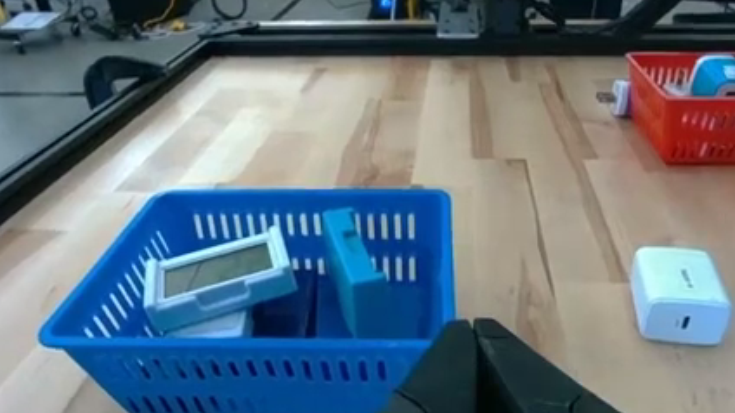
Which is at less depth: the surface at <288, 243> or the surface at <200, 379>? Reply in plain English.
The surface at <200, 379>, by the look of it.
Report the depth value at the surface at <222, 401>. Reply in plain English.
The camera is 23.0 cm from the surface at <222, 401>.
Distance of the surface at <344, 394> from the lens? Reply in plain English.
The surface at <344, 394> sits about 21.9 cm away.
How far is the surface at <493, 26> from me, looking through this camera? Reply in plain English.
Looks like 66.5 cm.
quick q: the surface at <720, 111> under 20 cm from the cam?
no
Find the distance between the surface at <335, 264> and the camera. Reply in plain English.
I'd say 26.3 cm.
